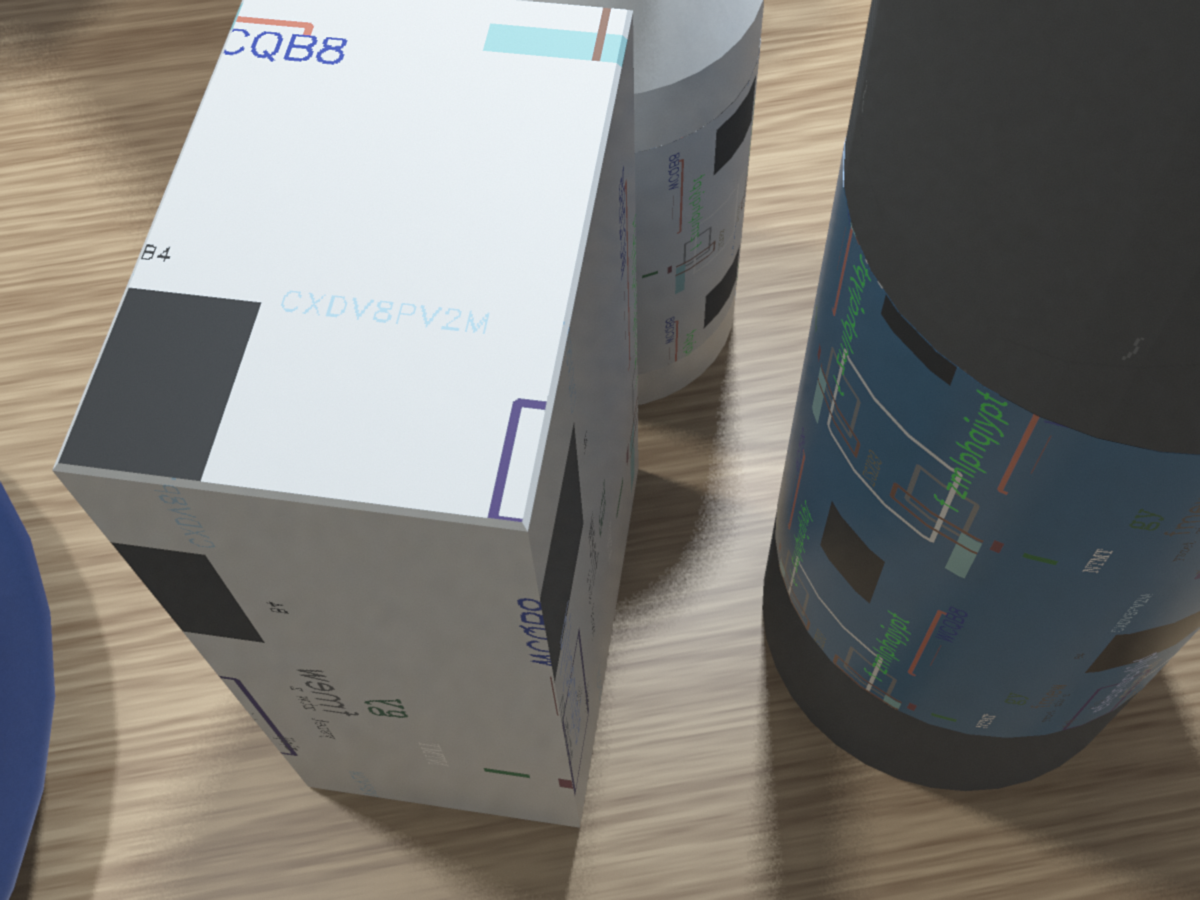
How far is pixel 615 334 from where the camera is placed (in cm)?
24.6

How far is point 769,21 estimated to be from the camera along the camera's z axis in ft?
1.388

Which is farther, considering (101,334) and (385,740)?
(101,334)

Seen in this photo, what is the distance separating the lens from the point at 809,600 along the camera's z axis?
26.9cm

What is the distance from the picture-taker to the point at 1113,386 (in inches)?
6.27

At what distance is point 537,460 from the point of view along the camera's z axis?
0.565ft

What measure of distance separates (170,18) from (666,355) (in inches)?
8.48

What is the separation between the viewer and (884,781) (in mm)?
303

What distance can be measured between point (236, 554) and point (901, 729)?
15.1 cm

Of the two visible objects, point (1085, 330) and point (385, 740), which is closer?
point (1085, 330)

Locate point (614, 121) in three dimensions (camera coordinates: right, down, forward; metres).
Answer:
(0.002, -0.051, 0.206)

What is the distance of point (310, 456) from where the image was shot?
0.173 m

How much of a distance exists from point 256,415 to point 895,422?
0.298ft

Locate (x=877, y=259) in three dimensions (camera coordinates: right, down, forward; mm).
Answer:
(37, -26, 179)

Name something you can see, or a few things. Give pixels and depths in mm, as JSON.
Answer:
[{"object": "box", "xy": [390, 391], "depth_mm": 178}]

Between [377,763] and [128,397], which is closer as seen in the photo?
[128,397]

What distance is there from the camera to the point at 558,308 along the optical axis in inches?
7.23

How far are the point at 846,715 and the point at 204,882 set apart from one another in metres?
0.147
